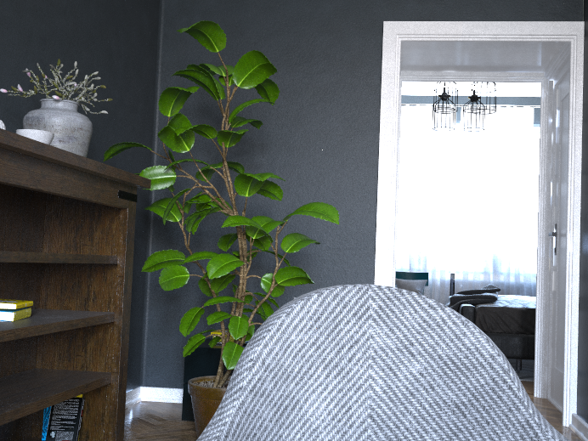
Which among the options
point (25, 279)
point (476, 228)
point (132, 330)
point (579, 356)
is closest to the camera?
point (25, 279)

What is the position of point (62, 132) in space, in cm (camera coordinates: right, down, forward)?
(-82, -31, 272)

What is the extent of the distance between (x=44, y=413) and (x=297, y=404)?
85.4 inches

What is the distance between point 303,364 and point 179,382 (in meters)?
3.41

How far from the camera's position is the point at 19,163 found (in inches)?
87.3

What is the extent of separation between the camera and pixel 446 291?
8.72 meters

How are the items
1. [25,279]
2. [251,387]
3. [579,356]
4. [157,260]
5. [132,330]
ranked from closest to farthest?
[251,387], [25,279], [157,260], [579,356], [132,330]

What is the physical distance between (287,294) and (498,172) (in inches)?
198

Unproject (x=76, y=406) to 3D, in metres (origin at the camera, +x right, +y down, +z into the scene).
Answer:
(-0.86, 0.74, 3.01)

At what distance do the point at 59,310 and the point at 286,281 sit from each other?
94cm

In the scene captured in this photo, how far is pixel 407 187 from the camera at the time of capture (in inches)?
348

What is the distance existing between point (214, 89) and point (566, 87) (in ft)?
8.21

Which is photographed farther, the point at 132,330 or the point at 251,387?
the point at 132,330

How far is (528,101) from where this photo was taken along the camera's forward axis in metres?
8.94

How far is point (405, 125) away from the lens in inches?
350

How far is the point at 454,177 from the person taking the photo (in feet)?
29.0

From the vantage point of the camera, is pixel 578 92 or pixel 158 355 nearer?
pixel 578 92

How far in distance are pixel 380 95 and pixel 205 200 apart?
4.80 feet

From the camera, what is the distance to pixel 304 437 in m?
1.20

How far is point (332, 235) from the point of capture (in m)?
4.40

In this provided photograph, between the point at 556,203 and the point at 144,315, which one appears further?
the point at 556,203

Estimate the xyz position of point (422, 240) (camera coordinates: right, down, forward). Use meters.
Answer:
(1.51, 0.24, 8.77)

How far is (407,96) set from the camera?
9163 mm
